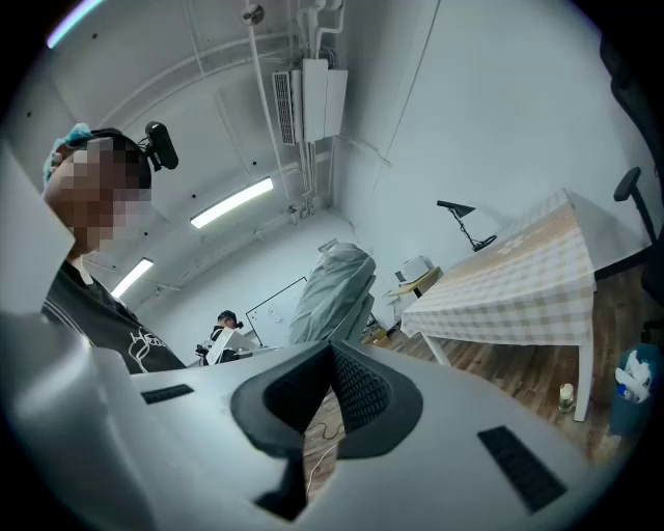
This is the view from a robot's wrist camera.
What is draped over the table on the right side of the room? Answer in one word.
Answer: Tablecloth
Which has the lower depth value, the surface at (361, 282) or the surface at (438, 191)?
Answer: Going with the surface at (361, 282).
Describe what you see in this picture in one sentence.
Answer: A wide-angle view past a gripper shows a white-walled room with a wooden floor, a person wearing head-mounted gear on the left, another person in the background, and a table on the right.
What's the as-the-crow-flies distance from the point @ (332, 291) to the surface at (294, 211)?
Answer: I'd say 2.90 meters.
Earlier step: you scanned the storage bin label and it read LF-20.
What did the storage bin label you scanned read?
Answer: LF-20
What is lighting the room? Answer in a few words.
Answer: Bright tube lights on the ceiling
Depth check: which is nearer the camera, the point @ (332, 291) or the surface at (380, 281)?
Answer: the point @ (332, 291)
